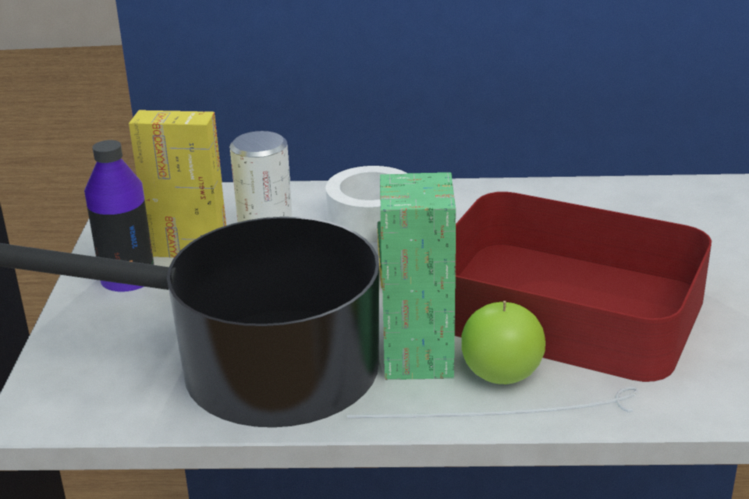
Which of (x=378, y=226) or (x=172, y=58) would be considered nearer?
(x=378, y=226)

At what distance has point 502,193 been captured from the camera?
1262 millimetres

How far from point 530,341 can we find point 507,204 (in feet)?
0.899

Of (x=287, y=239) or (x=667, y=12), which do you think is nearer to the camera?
(x=287, y=239)

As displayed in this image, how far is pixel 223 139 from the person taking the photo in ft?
5.507

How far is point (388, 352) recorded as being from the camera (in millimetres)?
1062

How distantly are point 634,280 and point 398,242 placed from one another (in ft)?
1.135

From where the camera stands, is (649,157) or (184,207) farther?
(649,157)

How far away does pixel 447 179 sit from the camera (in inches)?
40.61

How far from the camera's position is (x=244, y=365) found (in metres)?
0.986

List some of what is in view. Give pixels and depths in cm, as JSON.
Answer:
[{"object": "box", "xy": [178, 176], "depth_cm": 124.0}, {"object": "pot", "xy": [259, 291], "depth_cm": 116.8}]

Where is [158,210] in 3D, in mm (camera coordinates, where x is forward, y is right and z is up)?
(1265, -246, 44)

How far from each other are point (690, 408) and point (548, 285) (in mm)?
238

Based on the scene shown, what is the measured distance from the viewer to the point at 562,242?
126.0 cm

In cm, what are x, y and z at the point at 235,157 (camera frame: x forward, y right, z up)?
(126.6, -15.9, 10.5)

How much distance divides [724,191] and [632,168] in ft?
0.971

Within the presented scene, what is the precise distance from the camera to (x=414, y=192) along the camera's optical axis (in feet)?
3.314

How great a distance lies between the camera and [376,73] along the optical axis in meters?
1.622
